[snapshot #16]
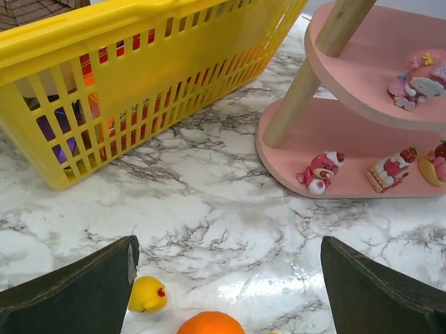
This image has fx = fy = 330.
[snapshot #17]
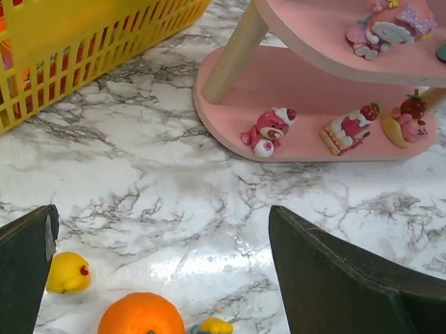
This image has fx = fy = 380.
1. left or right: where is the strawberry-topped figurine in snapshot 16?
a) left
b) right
b
